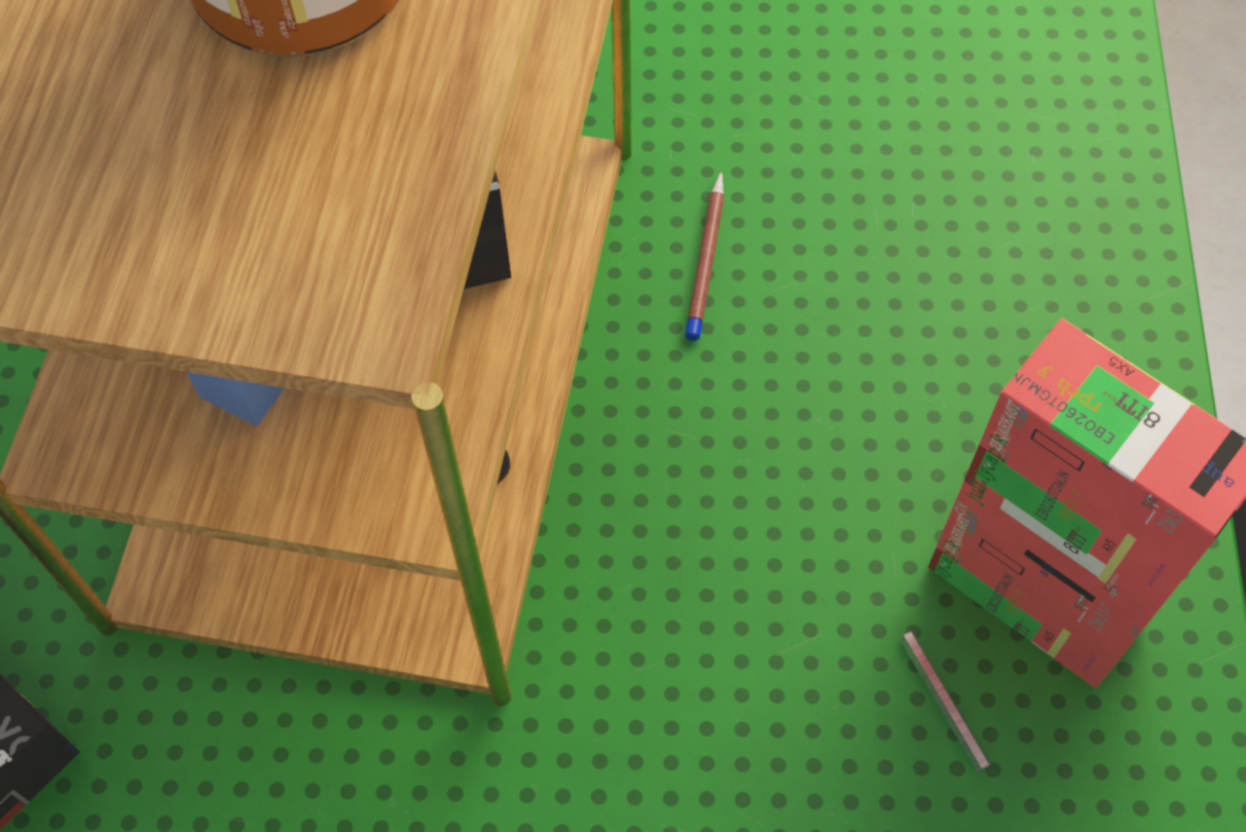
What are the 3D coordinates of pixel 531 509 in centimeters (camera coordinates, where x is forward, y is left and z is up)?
(78.0, 4.2, -4.3)

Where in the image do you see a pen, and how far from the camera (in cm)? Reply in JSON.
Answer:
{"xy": [705, 262], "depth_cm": 84.3}

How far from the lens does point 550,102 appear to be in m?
0.710

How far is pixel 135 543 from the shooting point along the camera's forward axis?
0.775m

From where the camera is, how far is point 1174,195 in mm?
867

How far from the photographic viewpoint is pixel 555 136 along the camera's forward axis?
0.702m

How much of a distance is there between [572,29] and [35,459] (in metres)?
0.287

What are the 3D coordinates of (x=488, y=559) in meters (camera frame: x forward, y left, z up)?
(0.769, 0.062, -0.066)

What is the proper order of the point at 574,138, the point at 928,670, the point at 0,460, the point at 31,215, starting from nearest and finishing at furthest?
the point at 31,215 → the point at 574,138 → the point at 928,670 → the point at 0,460

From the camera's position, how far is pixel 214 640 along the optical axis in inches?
29.79

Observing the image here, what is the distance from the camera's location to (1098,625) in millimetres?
703

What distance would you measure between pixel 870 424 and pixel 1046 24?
0.876 feet

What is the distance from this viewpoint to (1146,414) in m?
0.614

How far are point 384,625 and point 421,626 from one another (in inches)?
0.67

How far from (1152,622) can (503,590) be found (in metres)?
0.295

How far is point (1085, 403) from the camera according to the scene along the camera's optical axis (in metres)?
0.616

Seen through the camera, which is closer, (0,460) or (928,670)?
(928,670)

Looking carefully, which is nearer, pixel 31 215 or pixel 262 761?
pixel 31 215
